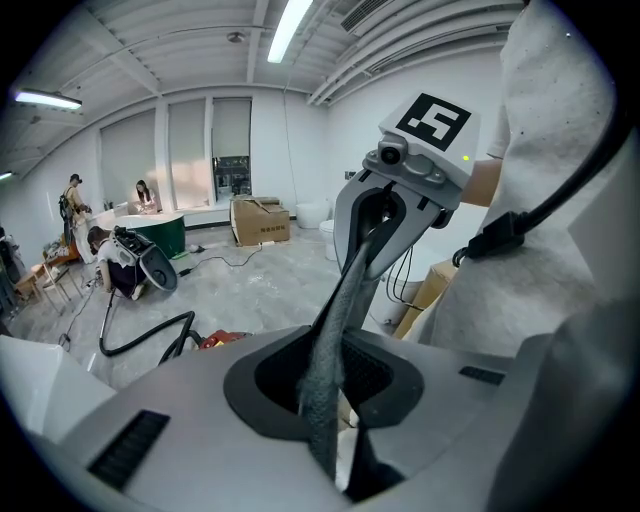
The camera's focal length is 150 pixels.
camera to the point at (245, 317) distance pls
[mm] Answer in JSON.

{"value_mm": 1048}

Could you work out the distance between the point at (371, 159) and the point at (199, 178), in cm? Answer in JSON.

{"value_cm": 350.7}

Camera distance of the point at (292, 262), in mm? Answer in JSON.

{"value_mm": 1811}

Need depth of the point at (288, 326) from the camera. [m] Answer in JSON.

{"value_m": 1.025}

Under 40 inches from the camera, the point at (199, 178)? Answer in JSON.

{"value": false}

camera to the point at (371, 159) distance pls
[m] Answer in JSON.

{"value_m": 0.135}

